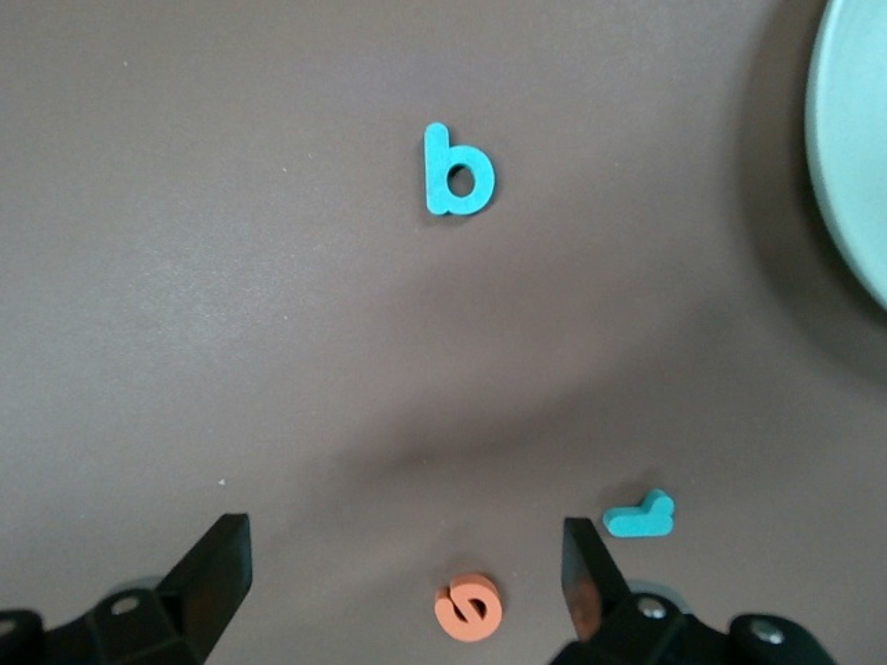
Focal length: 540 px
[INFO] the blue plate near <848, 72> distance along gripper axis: 41 mm
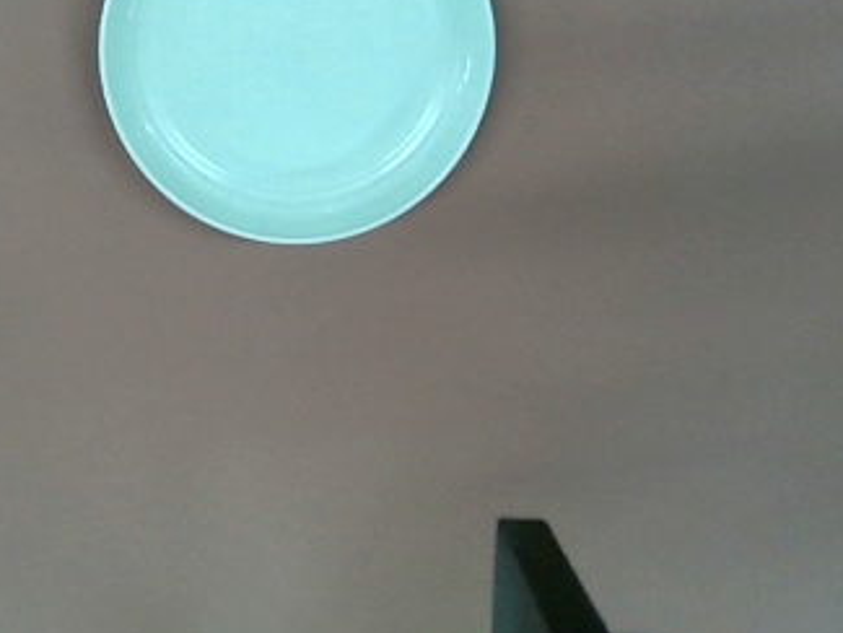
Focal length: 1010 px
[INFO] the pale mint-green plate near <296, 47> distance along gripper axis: 373 mm
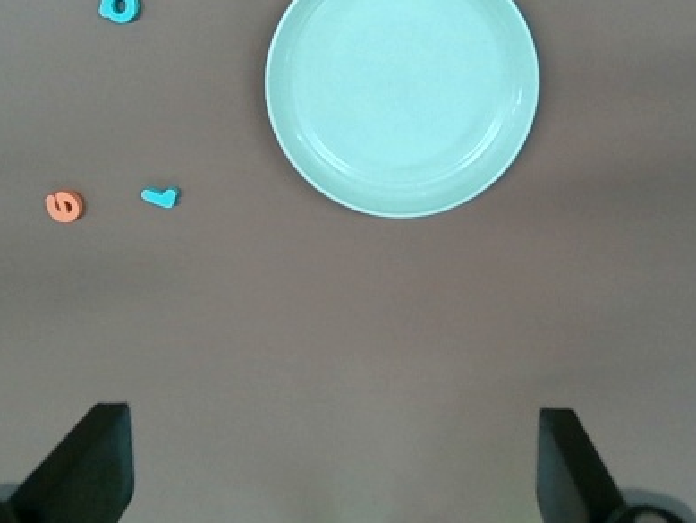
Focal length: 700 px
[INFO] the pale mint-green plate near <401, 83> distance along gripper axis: 372 mm
